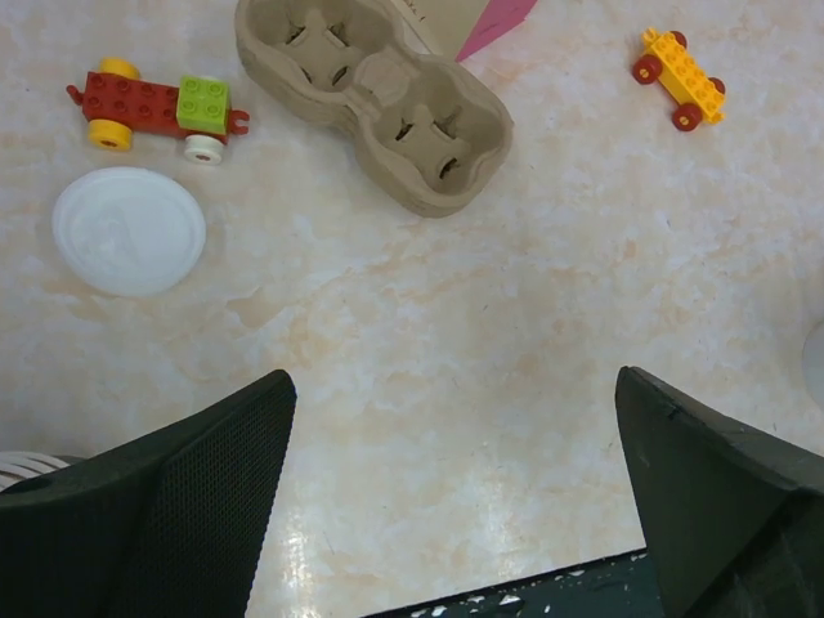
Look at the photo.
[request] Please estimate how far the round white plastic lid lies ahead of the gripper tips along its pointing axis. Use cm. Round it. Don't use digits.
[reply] Twenty-one centimetres
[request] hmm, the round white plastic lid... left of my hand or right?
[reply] Left
